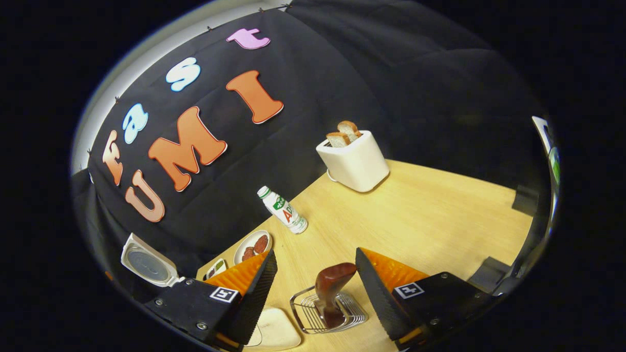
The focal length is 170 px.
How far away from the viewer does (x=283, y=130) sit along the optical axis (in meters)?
0.717

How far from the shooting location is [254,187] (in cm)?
74.0

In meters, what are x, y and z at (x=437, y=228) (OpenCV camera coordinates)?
(0.223, 0.104, 0.215)

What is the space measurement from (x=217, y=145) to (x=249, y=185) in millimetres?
260

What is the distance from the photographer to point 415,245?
0.222 meters

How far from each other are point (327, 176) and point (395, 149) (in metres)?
0.513

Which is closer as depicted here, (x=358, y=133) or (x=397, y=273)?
(x=397, y=273)

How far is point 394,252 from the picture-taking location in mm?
241

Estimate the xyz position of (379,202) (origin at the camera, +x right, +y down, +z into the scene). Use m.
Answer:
(0.166, 0.075, 0.382)

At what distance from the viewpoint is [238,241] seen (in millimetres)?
700

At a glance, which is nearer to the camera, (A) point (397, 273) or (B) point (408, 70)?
(A) point (397, 273)

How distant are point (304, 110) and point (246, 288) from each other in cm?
78.0

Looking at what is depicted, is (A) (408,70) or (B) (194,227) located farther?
(B) (194,227)

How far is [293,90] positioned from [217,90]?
1.207ft

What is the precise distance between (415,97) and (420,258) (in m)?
0.716

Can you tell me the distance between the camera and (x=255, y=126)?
673 mm

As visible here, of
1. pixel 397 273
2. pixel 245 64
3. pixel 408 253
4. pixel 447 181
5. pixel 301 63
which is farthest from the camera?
pixel 301 63

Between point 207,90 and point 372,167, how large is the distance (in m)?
0.782

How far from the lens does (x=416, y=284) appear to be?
6.1 cm

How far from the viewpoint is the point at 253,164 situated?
0.713m

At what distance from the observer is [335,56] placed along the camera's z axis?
65.6 cm

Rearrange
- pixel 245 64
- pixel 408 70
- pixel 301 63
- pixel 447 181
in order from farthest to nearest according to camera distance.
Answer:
1. pixel 301 63
2. pixel 245 64
3. pixel 408 70
4. pixel 447 181

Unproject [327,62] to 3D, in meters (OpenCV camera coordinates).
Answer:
(0.074, -0.681, 0.662)
